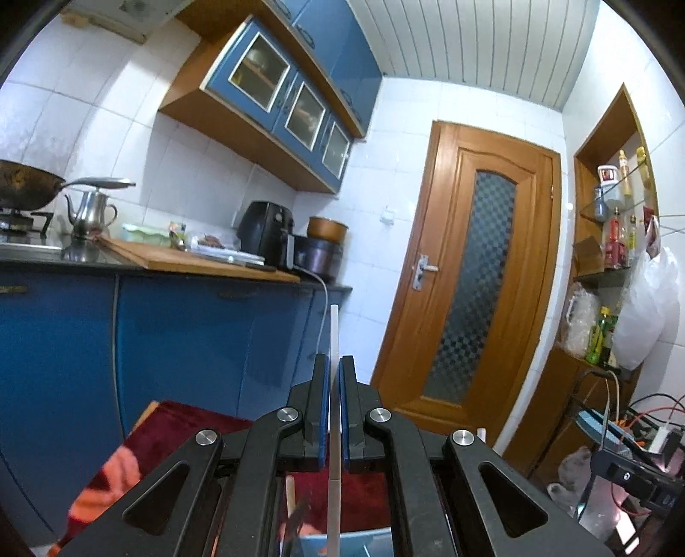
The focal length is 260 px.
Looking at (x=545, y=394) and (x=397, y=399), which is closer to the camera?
(x=545, y=394)

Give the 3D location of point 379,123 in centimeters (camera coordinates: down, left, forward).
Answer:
(-111.6, -28.4, 147.0)

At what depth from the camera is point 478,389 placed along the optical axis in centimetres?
123.0

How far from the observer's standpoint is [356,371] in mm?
1516

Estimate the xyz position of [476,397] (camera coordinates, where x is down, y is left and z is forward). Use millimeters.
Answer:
(574, -772, 1232)

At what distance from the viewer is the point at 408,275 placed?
53.05 inches

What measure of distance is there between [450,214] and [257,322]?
42.56 inches

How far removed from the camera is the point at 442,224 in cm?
126.9

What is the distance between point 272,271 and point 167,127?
75.4 centimetres

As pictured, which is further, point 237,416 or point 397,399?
point 397,399

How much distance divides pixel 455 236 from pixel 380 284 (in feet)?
1.633

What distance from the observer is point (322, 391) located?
0.093 metres

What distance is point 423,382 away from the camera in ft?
4.303

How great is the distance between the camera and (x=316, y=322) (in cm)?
126.4

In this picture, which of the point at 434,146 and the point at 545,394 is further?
the point at 434,146

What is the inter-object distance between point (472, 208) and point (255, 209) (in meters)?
1.095

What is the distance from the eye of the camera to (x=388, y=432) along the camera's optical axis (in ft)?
0.235

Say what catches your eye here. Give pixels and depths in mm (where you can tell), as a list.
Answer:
- kettle (92, 211)
- worktop (205, 264): 587 mm
- brown door (471, 274): 1247 mm
